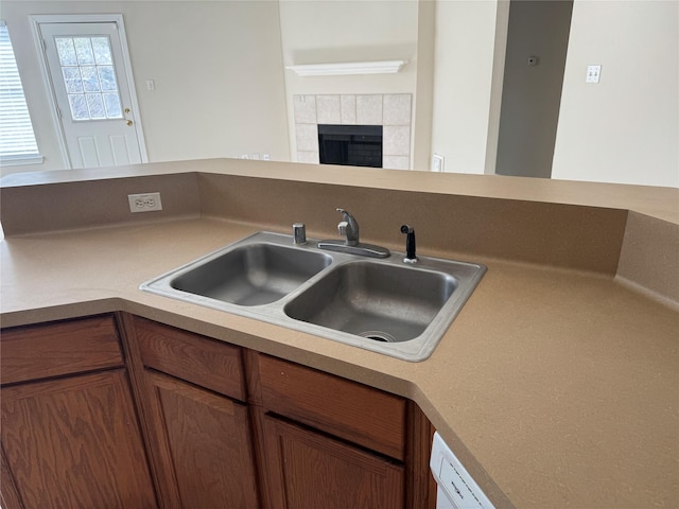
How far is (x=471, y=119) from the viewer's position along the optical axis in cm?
351

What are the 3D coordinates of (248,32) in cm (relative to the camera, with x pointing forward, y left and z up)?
(519, 108, 266)

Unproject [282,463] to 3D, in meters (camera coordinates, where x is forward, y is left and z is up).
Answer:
(1.02, 0.13, -0.49)

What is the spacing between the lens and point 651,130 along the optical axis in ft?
8.07

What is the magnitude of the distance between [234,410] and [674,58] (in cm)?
275

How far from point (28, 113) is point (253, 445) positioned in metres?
5.34

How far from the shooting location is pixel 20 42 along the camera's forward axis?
461cm

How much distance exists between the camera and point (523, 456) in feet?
1.96

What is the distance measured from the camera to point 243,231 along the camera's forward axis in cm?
156

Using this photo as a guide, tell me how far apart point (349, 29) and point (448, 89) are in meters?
1.42

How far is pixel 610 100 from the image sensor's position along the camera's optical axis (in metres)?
2.70

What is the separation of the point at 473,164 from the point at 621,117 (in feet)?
3.53

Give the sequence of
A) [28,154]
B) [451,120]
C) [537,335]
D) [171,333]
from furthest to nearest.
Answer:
[28,154]
[451,120]
[171,333]
[537,335]

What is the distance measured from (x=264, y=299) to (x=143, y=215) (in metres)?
0.65

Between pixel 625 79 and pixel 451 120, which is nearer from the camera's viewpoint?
pixel 625 79

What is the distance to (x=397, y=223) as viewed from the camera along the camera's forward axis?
1354 mm

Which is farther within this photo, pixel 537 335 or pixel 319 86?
pixel 319 86

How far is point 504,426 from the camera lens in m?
0.65

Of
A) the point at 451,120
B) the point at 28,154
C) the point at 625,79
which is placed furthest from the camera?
the point at 28,154

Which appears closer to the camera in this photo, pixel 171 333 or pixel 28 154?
pixel 171 333

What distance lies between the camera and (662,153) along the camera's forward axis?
7.92 feet

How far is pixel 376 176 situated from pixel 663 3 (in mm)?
2073

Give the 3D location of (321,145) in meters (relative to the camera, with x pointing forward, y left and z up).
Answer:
(5.28, 0.21, 1.32)
